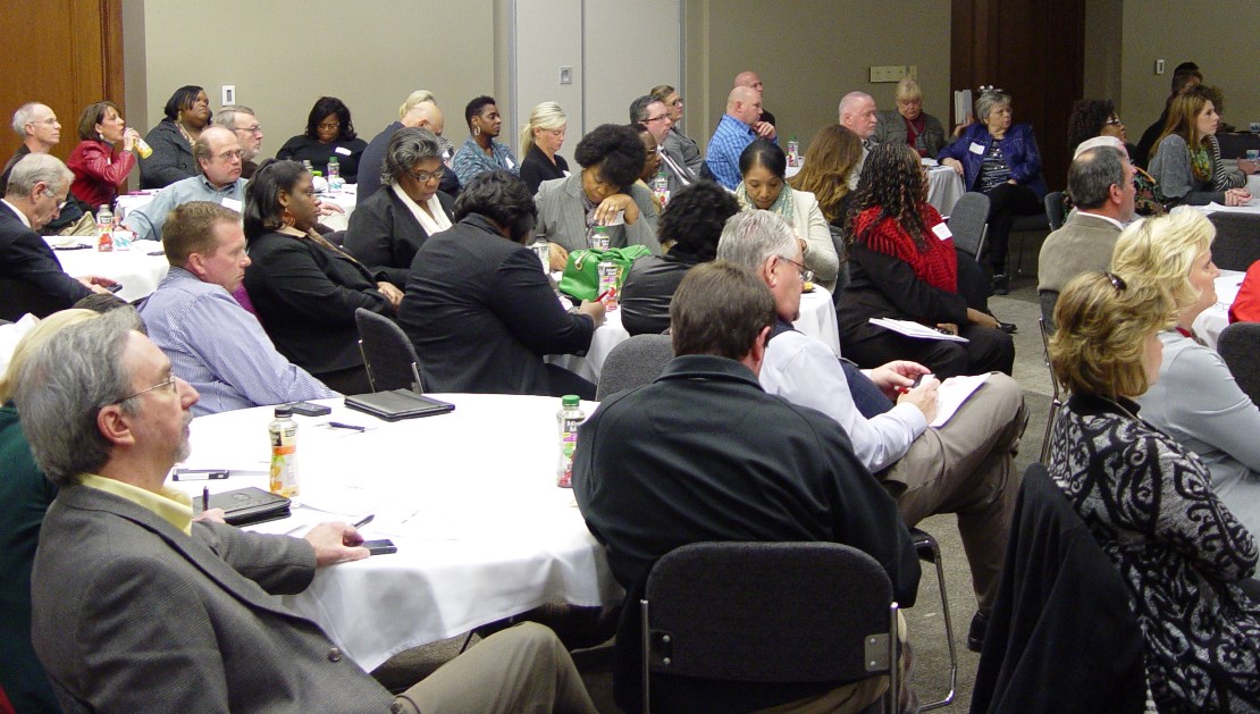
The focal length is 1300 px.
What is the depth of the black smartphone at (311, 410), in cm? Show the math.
Opposite edges: (286, 405), (331, 412)
Physical span across the line of sight ~ 11.6 cm
Span in the image = sqrt((331 - 286)**2 + (412 - 405)**2) = 46 px
Depth = focal length * physical span / span in the image = 1300 * 11.6 / 46 = 327.8 cm
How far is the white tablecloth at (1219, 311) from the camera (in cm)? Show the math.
Opposite edges: (1241, 272), (1205, 344)
Physical span across the line of sight ~ 27.1 cm
Span in the image = sqrt((1241 - 1205)**2 + (344 - 272)**2) = 80 px
Depth = focal length * physical span / span in the image = 1300 * 27.1 / 80 = 440.4 cm
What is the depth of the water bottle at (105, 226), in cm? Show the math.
Opposite edges: (105, 205), (105, 252)
Physical span across the line of sight ~ 23.0 cm
Span in the image = 252 - 205 = 47 px
Depth = focal length * physical span / span in the image = 1300 * 23.0 / 47 = 636.2 cm
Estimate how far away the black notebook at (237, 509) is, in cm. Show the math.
Opposite edges: (198, 512), (284, 497)
Physical span across the line of sight ~ 17.1 cm
Span in the image = sqrt((284 - 198)**2 + (512 - 497)**2) = 87 px
Depth = focal length * physical span / span in the image = 1300 * 17.1 / 87 = 255.5 cm
